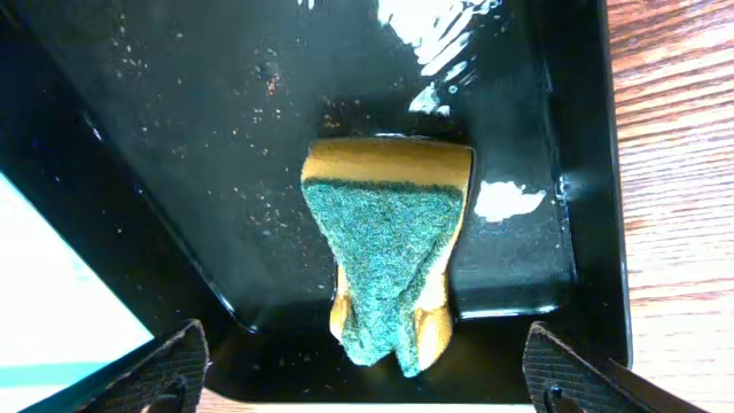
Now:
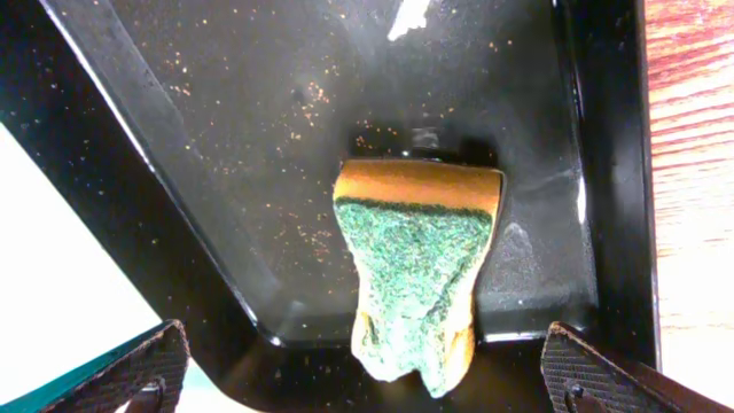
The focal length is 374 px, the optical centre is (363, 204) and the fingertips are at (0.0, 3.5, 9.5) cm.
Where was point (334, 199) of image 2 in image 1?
[302, 180]
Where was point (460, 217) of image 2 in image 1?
[430, 194]
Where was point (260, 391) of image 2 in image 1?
[239, 380]
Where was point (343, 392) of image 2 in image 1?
[322, 378]
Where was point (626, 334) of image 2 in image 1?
[599, 306]
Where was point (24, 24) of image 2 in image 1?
out of view
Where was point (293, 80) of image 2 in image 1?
[258, 58]
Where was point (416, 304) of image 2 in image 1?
[391, 285]
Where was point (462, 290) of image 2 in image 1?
[436, 269]
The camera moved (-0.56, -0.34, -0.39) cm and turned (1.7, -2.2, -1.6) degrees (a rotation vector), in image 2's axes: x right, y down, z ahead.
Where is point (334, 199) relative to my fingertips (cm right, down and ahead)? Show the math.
Same point in image 1: (302, 180)
Lens distortion: small
Corrected for the turn = (302, 180) rotated by (-1.7, 2.2, 1.6) degrees = (317, 190)
Parallax in x = 317 - 334 = -17 px
Pixels from centre = 317 - 363 = -46 px
Depth = (focal length × move right - pixels from centre × move ahead) / parallax = (374 × (-0.56) - (-46) × (-0.39)) / (-17) = (-209.44 - 17.94) / (-17) = -227.38 / (-17) = 13.4 cm
Right of the camera = (x - centre x) × depth / focal length = (334 - 363) × 13.4 / 374 = -1.0 cm
Down from the camera = (y - centre y) × depth / focal length = (199 - 204) × 13.4 / 374 = -0.2 cm
From the fingertips = (right, down, depth) - fingertips = (-1.0, -0.2, 13.4) - (0.0, 3.5, 9.5) = (-1.0, -3.7, 3.9) cm
If I closed now, would that point be between the fingertips? no
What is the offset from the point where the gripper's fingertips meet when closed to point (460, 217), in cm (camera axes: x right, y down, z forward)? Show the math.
Same point in image 1: (430, 194)
Lens distortion: small
Corrected for the turn = (430, 194) rotated by (-1.7, 2.2, 1.6) degrees = (445, 207)
Parallax in x = 445 - 460 = -15 px
Pixels from centre = 445 - 363 = 82 px
Depth = (focal length × move right - pixels from centre × move ahead) / parallax = (374 × (-0.56) - 82 × (-0.39)) / (-15) = (-209.44 - (-31.98)) / (-15) = -177.46 / (-15) = 11.8 cm
Right of the camera = (x - centre x) × depth / focal length = (460 - 363) × 11.8 / 374 = 3.1 cm
Down from the camera = (y - centre y) × depth / focal length = (217 - 204) × 11.8 / 374 = 0.4 cm
From the fingertips = (right, down, depth) - fingertips = (3.1, 0.4, 11.8) - (0.0, 3.5, 9.5) = (3.1, -3.1, 2.3) cm
If I closed now, would that point be between the fingertips? no
